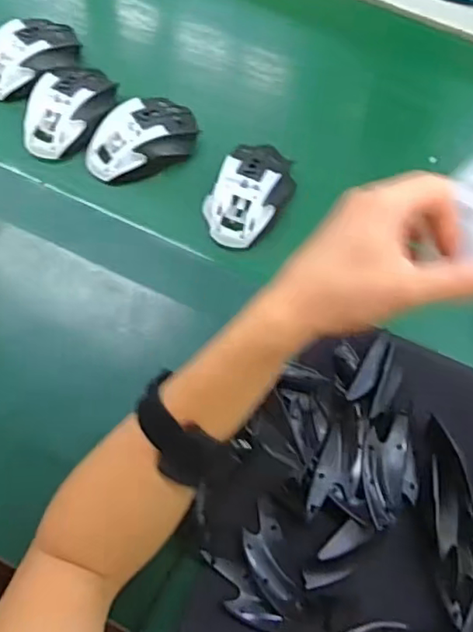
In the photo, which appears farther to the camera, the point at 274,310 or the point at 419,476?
the point at 419,476

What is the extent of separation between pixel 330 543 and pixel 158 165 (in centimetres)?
37.6

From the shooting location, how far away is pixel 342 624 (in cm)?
41.9

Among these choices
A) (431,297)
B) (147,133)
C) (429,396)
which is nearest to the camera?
(431,297)

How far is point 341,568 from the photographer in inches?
17.12

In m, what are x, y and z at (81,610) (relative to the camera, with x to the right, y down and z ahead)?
(-0.087, 0.165, 0.324)

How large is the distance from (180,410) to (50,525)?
0.387ft

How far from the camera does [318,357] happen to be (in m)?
0.495

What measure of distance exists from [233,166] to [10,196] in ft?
0.706

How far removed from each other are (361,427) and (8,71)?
492mm

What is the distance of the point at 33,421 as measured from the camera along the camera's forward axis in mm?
490

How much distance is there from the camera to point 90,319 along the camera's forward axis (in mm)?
516

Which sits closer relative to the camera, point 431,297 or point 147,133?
point 431,297

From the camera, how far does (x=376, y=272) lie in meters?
0.308

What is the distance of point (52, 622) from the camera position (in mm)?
314

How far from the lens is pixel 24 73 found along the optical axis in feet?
1.953

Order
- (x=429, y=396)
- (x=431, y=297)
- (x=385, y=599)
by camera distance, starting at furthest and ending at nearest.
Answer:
1. (x=429, y=396)
2. (x=385, y=599)
3. (x=431, y=297)

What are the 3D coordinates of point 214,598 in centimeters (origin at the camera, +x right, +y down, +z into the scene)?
(-1.6, 20.8, 42.6)

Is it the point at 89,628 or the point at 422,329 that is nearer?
the point at 89,628

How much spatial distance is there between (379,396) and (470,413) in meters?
0.080

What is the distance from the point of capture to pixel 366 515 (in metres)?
0.434

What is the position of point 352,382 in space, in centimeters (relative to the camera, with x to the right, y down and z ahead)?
(9.4, 5.4, 47.7)

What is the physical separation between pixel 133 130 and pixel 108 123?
28 millimetres
